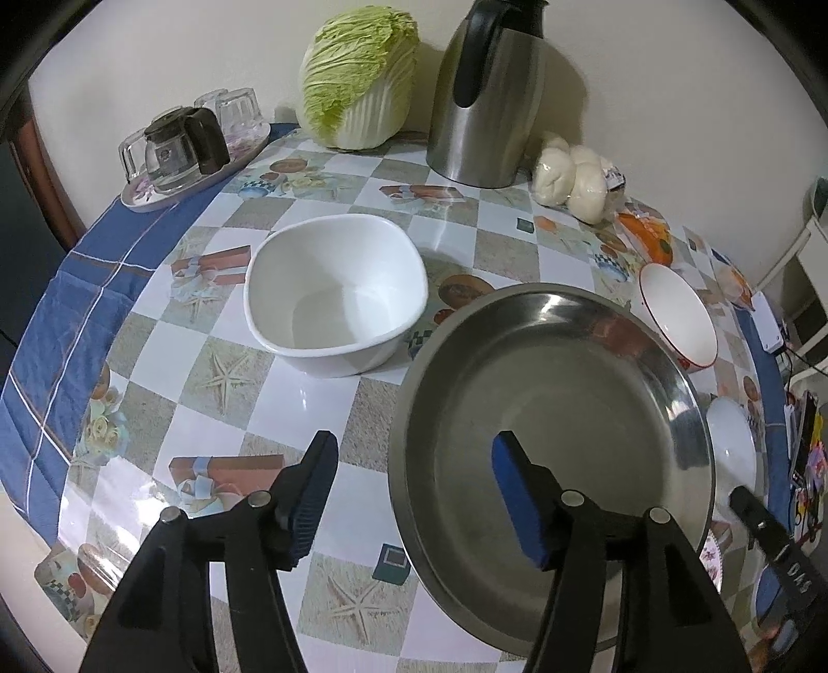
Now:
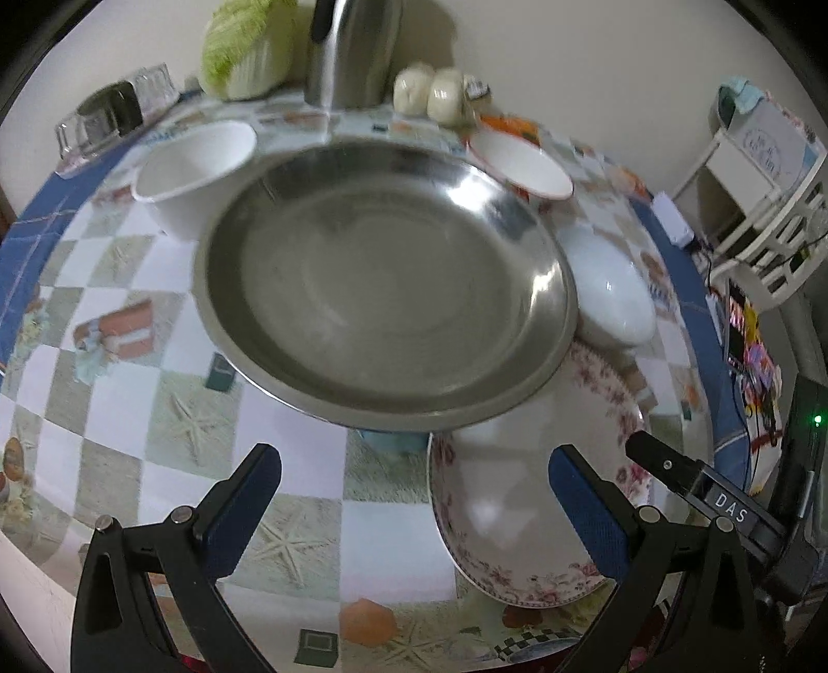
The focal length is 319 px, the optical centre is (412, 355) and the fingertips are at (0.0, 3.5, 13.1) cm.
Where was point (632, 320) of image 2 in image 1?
[740, 477]
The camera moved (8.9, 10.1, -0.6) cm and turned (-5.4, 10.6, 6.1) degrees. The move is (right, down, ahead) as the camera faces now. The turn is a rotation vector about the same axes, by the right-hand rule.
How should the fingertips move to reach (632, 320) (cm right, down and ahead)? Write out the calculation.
In image 1: (740, 477)
Lens distortion: too large to triangulate
Estimated depth ≈ 22.8 cm
Right of the camera ≈ 19.1 cm
Down from the camera ≈ -3.1 cm
Offset = (right, down, depth) - fingertips = (19.1, -3.1, 22.8) - (0.0, 3.5, 13.1) = (19.1, -6.6, 9.7) cm
If I closed now, would that point be between the fingertips? no
